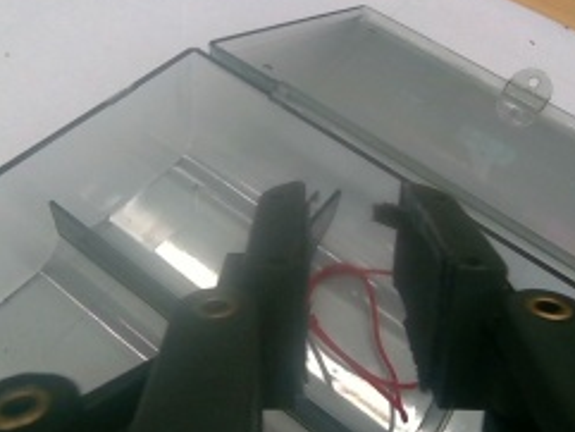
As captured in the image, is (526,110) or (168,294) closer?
(168,294)

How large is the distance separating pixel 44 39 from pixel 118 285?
4.89 inches

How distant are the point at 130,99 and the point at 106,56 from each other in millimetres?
83

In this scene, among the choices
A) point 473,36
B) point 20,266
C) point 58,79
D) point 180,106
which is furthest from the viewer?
point 473,36

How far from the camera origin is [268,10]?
25.3cm

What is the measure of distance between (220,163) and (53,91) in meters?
0.07

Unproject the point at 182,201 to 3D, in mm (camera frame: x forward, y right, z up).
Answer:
(180, -36, 5)

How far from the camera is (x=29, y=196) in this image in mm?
140

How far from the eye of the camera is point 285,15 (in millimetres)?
253

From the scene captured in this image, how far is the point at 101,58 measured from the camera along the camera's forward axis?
219mm

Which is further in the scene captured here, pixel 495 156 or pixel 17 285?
pixel 495 156

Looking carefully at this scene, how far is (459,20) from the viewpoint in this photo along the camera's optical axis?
0.27 metres

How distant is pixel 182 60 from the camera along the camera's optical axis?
0.16m

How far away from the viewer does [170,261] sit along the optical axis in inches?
6.53

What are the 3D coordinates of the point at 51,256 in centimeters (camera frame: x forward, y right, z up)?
(16.1, -7.2, -1.2)

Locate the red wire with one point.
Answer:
(368, 325)

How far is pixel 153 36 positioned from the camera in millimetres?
231

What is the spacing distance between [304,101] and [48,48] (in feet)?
0.41
